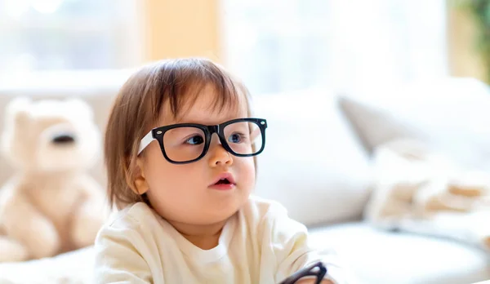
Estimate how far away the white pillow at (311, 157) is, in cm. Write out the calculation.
Edges: (309, 90), (309, 225)
Actual size ≈ 21.5 cm
Size in the image = 225 − 90 = 135 px
Focal length ≈ 1040 px
Depth = focal length × actual size / size in the image = 1040 × 21.5 / 135 = 165.6 cm
